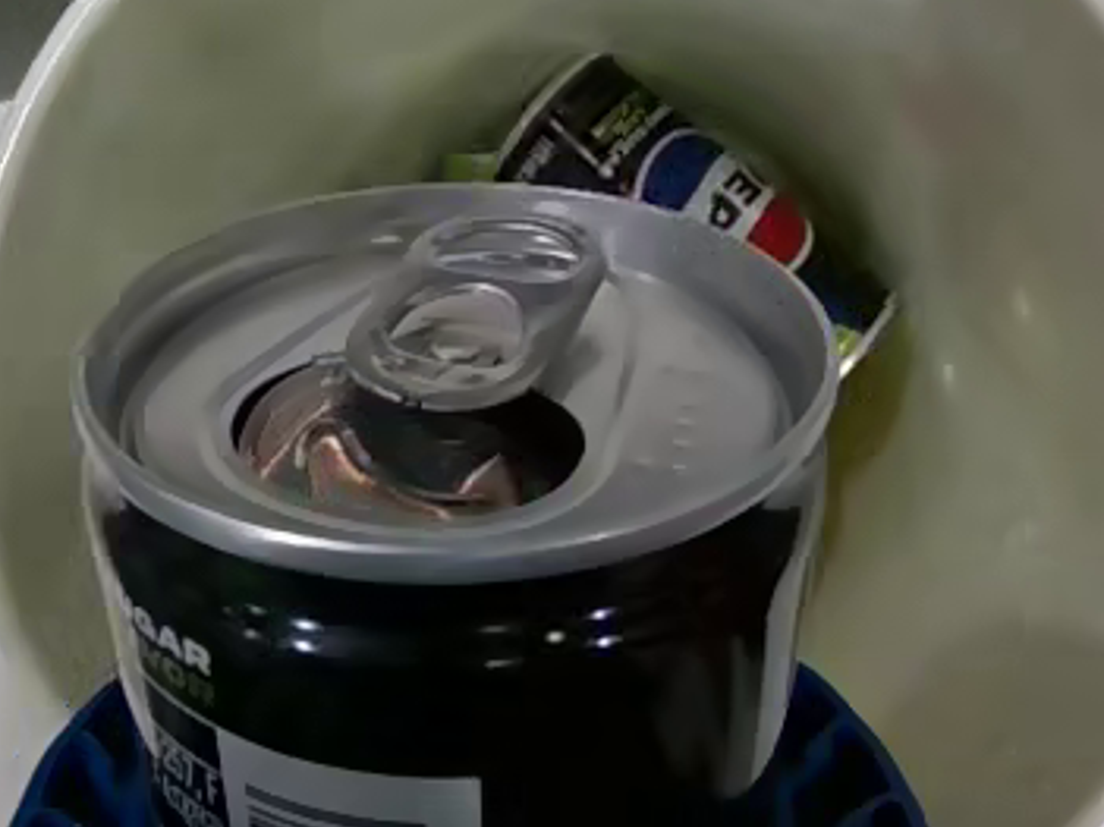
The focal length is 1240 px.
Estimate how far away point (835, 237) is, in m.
0.339
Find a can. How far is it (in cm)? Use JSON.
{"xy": [589, 124], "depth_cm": 33.4}
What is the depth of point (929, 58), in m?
0.250
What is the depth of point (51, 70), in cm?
21.4
